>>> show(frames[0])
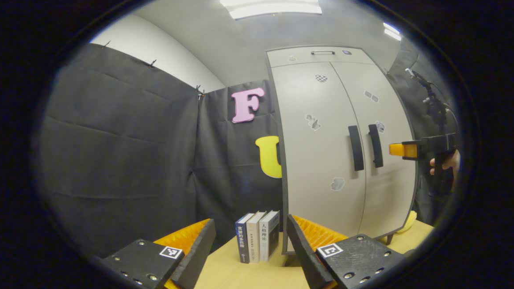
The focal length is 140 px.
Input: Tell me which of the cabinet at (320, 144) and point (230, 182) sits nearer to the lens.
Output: the cabinet at (320, 144)
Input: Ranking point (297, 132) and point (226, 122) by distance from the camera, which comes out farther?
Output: point (226, 122)
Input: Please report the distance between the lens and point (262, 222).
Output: 0.473 metres
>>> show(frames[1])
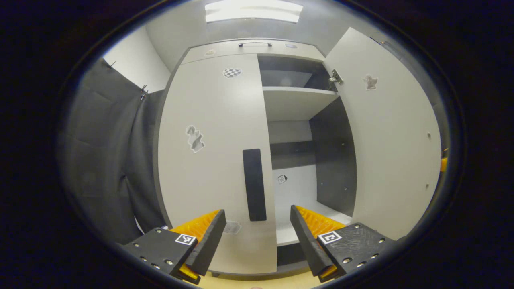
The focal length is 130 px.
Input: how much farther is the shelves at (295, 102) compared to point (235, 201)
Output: 0.151 metres
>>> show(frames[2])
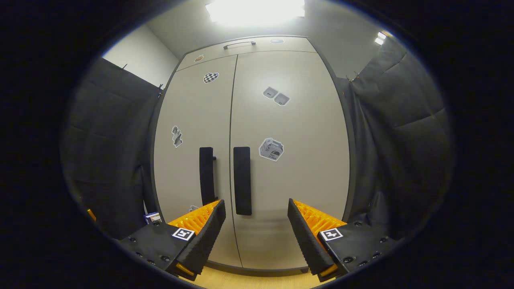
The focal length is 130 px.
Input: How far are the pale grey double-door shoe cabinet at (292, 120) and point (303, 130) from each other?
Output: 0.032 metres
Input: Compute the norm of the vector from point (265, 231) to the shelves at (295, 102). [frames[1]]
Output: 0.417 metres
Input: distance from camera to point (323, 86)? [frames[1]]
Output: 0.380 metres
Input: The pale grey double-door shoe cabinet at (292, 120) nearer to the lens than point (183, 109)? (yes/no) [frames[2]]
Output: yes
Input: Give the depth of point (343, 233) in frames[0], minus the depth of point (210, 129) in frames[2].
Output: 0.047 metres
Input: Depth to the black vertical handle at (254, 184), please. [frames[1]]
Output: 0.205 metres
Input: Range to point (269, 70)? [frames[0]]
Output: 0.519 metres
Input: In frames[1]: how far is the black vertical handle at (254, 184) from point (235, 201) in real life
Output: 0.067 metres
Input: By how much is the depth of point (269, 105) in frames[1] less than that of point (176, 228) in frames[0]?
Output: 0.247 metres
